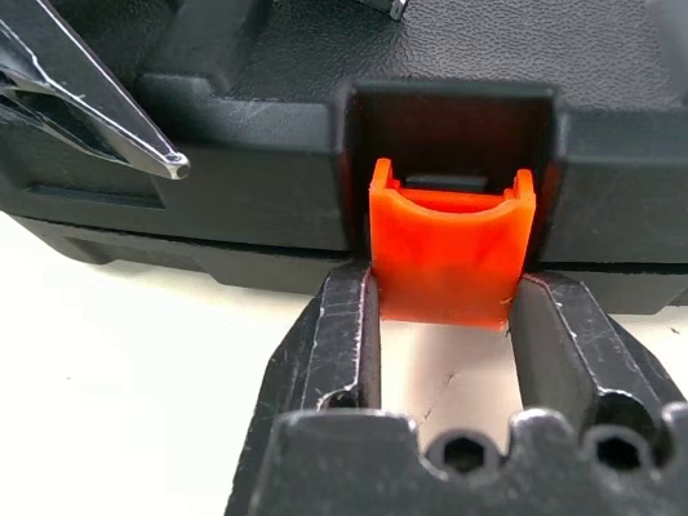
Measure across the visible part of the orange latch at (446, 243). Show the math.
Actual size ~ 2.6 cm
Edges: (371, 238), (525, 250)
Size in pixels = sqrt((525 - 371)**2 + (250 - 238)**2) = 154 px
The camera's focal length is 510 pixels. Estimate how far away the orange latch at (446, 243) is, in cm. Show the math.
Depth = focal length * actual size / size in pixels = 510 * 2.6 / 154 = 8.6 cm
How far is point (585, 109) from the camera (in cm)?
8.0
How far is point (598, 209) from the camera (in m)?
0.086
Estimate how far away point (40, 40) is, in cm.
6.6
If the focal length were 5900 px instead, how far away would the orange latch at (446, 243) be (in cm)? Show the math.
Depth = focal length * actual size / size in pixels = 5900 * 2.6 / 154 = 99.6 cm
